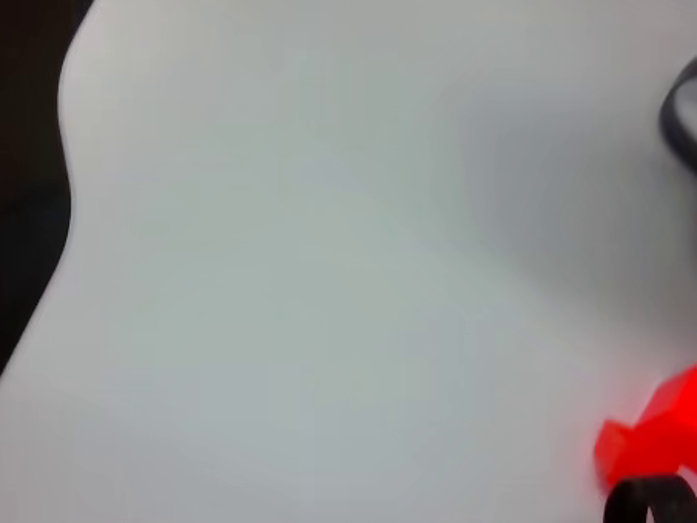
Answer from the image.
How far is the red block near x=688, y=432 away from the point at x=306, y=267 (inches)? I get 4.2 in.
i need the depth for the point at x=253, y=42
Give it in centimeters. 28.2 cm from the camera.
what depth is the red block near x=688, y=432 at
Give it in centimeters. That's 24.1 cm.
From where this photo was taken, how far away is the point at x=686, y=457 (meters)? About 0.247 m from the camera.
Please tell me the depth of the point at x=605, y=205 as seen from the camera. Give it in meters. About 0.284 m.
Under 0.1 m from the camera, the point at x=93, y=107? nope
